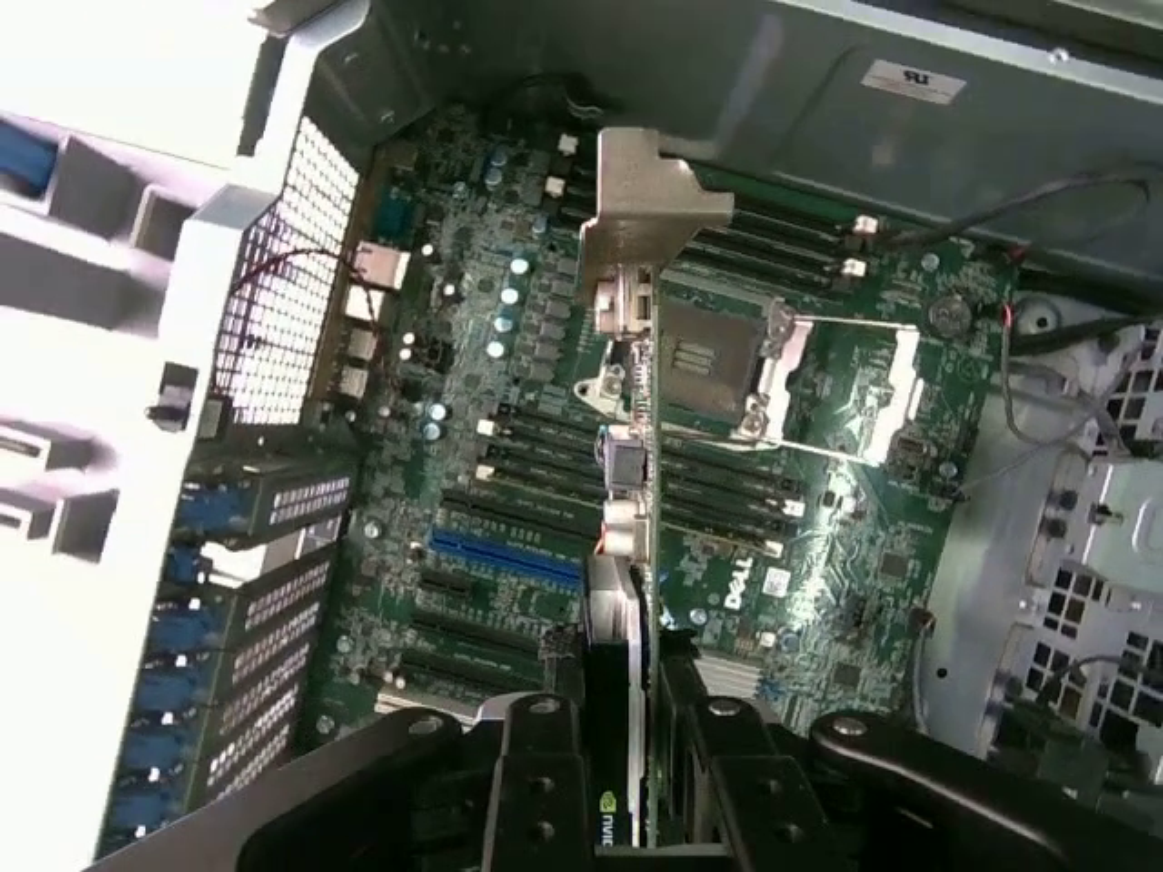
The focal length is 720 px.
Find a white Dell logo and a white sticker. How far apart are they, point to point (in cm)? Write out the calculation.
White Dell logo: pixel (740, 587), depth: about 34.7 cm
White sticker: pixel (904, 75), depth: about 23.2 cm
Difference across the image: about 19.3 cm
Depth difference = 34.7 - 23.2 = 11.5 cm
Distance = sqrt(difference across the image^2 + depth difference^2) = sqrt(19.3^2 + 11.5^2) = 22.5 cm
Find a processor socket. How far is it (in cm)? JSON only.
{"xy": [720, 362], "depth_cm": 34.2}
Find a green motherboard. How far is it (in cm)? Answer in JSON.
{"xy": [455, 416], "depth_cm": 34.7}
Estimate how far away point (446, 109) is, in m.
0.343
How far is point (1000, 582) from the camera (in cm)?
35.8
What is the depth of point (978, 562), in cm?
35.9
